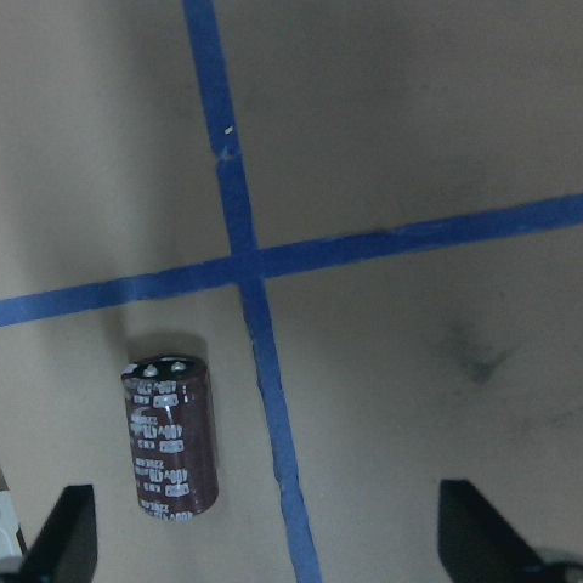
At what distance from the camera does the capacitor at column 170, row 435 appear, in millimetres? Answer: In camera coordinates, the capacitor at column 170, row 435 has a depth of 188 mm.
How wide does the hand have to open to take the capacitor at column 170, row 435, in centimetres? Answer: The capacitor at column 170, row 435 has a width of 3.0 cm.
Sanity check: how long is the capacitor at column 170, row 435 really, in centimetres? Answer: Taking its longest dimension, the capacitor at column 170, row 435 measures about 5.8 cm.
